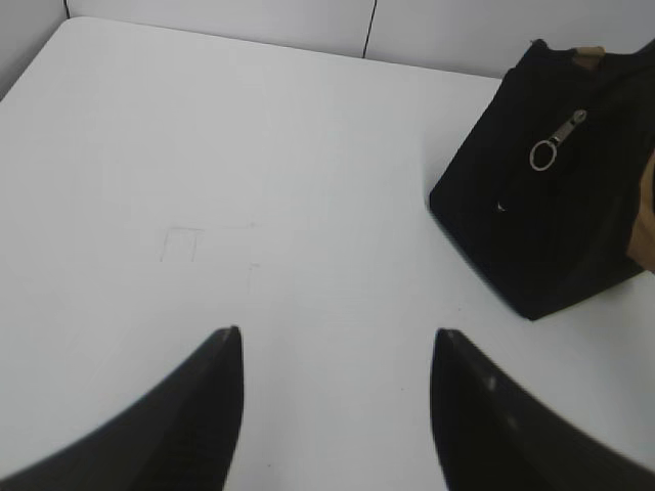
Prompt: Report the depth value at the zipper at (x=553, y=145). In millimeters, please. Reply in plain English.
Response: The zipper at (x=553, y=145) appears at a camera distance of 334 millimeters.

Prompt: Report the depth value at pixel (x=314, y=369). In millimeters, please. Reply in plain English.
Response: Pixel (x=314, y=369) appears at a camera distance of 356 millimeters.

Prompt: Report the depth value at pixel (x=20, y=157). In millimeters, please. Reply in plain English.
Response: Pixel (x=20, y=157) appears at a camera distance of 472 millimeters.

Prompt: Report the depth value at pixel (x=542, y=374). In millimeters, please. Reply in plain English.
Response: Pixel (x=542, y=374) appears at a camera distance of 371 millimeters.

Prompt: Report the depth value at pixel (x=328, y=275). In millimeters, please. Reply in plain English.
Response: Pixel (x=328, y=275) appears at a camera distance of 413 millimeters.

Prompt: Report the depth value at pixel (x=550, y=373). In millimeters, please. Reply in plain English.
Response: Pixel (x=550, y=373) appears at a camera distance of 372 millimeters.

